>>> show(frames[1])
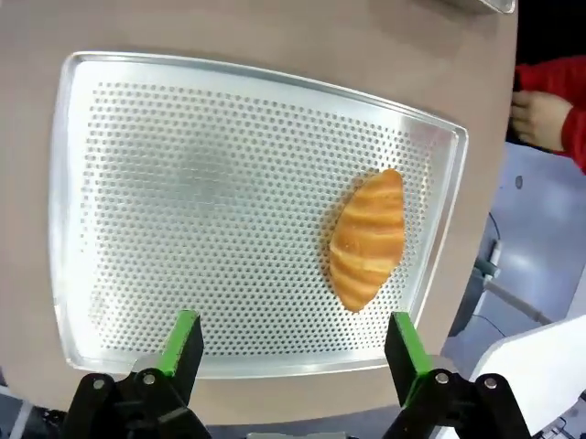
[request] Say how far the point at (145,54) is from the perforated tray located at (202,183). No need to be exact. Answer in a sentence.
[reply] My estimate is 12 cm.
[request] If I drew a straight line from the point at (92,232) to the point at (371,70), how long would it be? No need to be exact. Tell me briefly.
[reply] Best guess: 30 cm.
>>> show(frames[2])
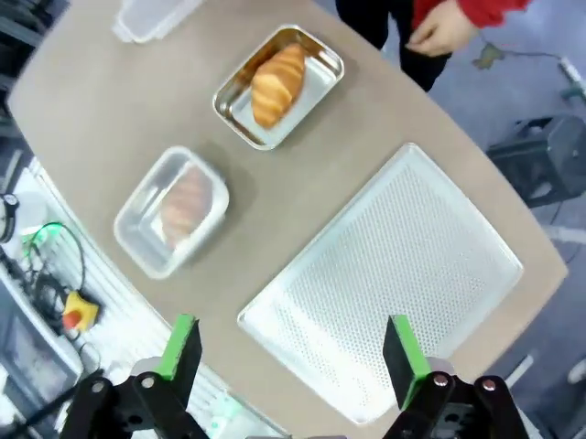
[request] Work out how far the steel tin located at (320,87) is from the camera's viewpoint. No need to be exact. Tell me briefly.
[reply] Approximately 49 cm.
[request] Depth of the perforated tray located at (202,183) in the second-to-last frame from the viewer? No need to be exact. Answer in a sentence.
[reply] The depth is 28 cm.
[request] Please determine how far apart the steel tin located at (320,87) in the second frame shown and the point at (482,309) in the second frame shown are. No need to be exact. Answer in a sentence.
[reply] That's roughly 46 cm.
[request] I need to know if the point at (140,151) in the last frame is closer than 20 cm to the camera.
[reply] Nope.
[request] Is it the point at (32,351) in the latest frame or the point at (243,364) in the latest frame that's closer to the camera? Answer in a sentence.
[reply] I'd say the point at (243,364) in the latest frame.
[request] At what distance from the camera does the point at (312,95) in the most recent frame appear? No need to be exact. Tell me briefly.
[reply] Depth: 50 cm.
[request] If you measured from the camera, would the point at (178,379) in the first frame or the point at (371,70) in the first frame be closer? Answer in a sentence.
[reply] The point at (178,379) in the first frame is nearer.
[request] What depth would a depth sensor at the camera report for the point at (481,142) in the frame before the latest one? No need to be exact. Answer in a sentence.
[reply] It's about 35 cm away.
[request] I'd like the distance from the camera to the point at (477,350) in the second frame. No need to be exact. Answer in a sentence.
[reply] I'd say 50 cm.
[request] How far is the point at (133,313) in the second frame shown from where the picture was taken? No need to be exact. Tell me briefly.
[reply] Around 71 cm.
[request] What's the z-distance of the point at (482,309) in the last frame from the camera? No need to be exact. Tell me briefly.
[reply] 49 cm.
